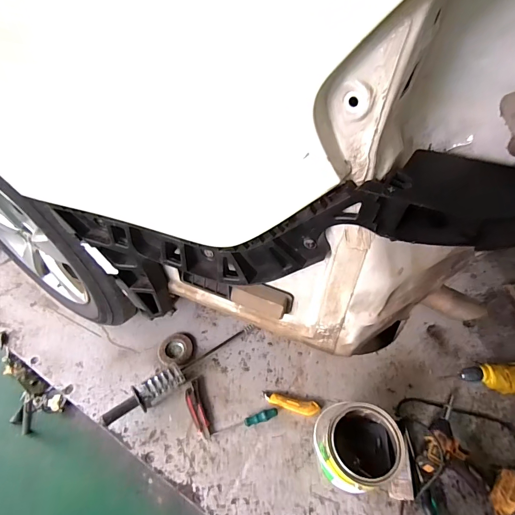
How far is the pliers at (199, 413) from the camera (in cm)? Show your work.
Edge pixels: (191, 381), (207, 440)
Actual span across the view ~ 15.9 cm
Apparent span = sqrt((207 - 191)**2 + (440 - 381)**2) = 61 px
Focal length ~ 360 px
Distance = focal length * actual span / apparent span = 360 * 15.9 / 61 = 93.8 cm
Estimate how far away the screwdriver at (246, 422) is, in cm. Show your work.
Edge pixels: (215, 434), (274, 407)
Actual span across the view ~ 16.4 cm
Apparent span = sqrt((274 - 215)**2 + (434 - 407)**2) = 65 px
Distance = focal length * actual span / apparent span = 360 * 16.4 / 65 = 90.8 cm
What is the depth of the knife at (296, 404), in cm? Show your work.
Edge pixels: (264, 397), (321, 410)
Actual span across the view ~ 15.3 cm
Apparent span = sqrt((321 - 264)**2 + (410 - 397)**2) = 58 px
Distance = focal length * actual span / apparent span = 360 * 15.3 / 58 = 95.0 cm
